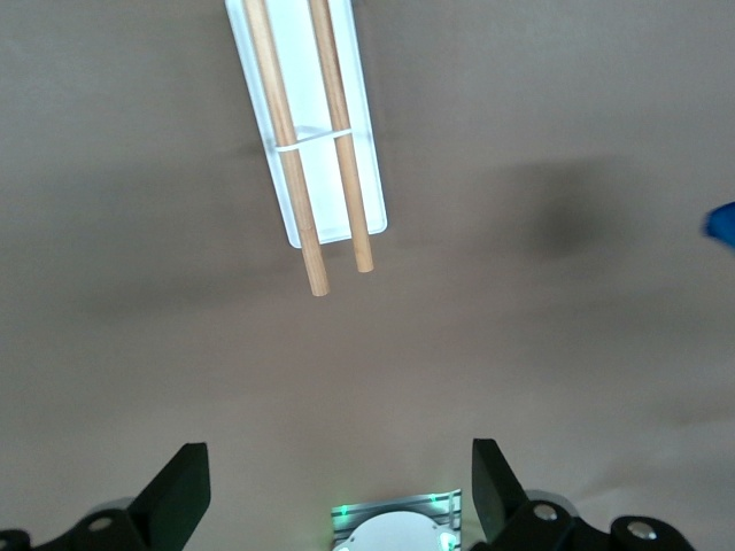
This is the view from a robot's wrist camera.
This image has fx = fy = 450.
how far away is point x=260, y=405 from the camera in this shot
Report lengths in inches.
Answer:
About 22.1 in.
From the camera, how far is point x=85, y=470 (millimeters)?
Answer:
It's about 572 mm away.
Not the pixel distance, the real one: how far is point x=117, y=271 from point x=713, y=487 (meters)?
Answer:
Best guess: 0.924 m.
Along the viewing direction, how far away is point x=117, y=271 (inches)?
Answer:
Point x=117, y=271 sits about 18.6 in away.
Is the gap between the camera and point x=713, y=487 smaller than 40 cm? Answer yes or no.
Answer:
No
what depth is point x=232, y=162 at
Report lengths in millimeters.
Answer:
439 mm from the camera.
